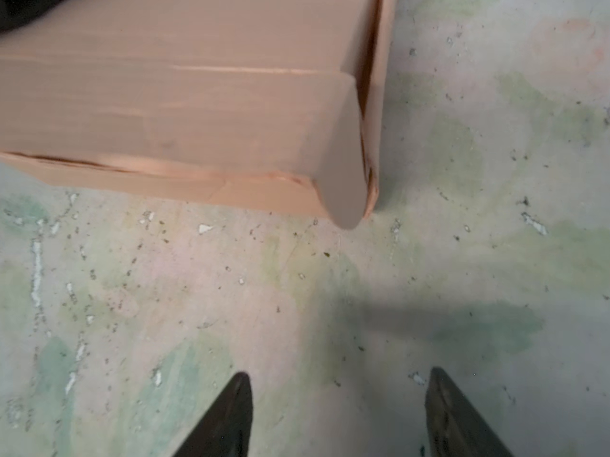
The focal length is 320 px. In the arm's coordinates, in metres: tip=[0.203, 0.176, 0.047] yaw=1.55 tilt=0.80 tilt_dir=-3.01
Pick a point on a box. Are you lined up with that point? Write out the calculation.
Box: pixel (197, 83)
Spot straight below the gripper: (346, 367)
Offset right in the image: about -0.037 m
Offset up in the image: about 0.080 m
Image right, in the arm's axes = (cos(yaw), sin(yaw)) = (cos(1.55), sin(1.55)) = (0.021, 1.000)
Image up, in the arm's axes = (-sin(yaw), cos(yaw)) = (-1.000, 0.021)
Move = offset right * image right + offset up * image up = -0.037 * (0.021, 1.000) + 0.080 * (-1.000, 0.021) = (-0.081, -0.035) m
New position = tip + move = (0.203, 0.176) + (-0.081, -0.035) = (0.122, 0.141) m
Distance to move = sqrt((-0.081)^2 + (-0.035)^2) = 0.088 m
Lined up (within 0.02 m)? 0.088 >= 0.02, so no
